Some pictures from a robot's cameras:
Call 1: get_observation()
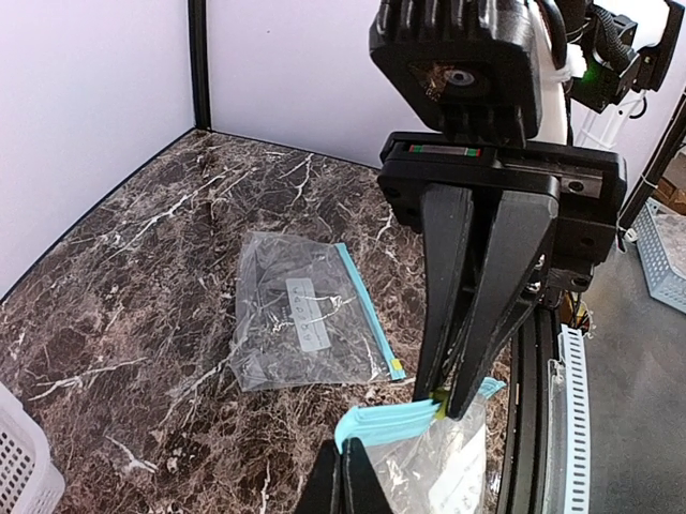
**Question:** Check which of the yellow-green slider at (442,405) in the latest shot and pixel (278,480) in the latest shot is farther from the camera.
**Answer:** Pixel (278,480) in the latest shot.

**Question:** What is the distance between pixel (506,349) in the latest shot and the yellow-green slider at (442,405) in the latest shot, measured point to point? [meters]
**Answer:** Approx. 0.380 meters.

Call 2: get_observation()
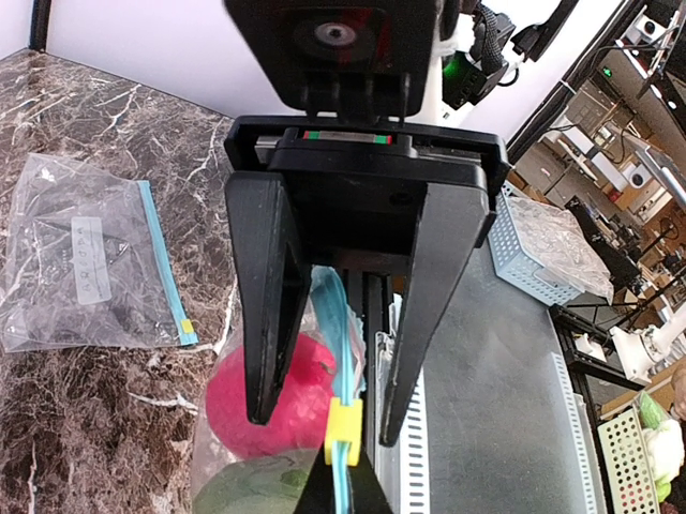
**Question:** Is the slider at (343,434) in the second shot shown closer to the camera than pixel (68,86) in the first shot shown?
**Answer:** Yep.

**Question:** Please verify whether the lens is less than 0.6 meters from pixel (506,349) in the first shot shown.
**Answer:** Yep.

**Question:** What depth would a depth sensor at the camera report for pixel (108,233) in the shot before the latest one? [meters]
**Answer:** Approx. 0.517 meters.

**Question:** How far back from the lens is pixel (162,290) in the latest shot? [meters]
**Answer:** Approx. 0.337 meters.

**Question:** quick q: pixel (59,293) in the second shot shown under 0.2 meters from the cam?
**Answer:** Nope.

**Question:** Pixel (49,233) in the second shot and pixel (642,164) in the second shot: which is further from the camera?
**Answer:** Pixel (642,164) in the second shot.

